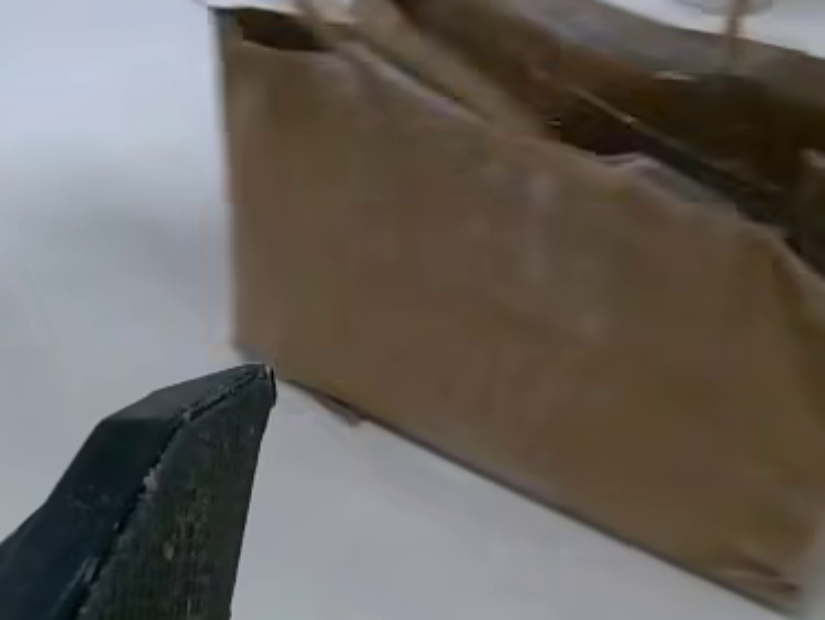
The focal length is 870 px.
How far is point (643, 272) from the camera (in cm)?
22.0
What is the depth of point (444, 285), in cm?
25.4
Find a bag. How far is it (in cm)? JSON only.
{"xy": [618, 298], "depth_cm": 22.8}
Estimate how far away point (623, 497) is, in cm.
26.0
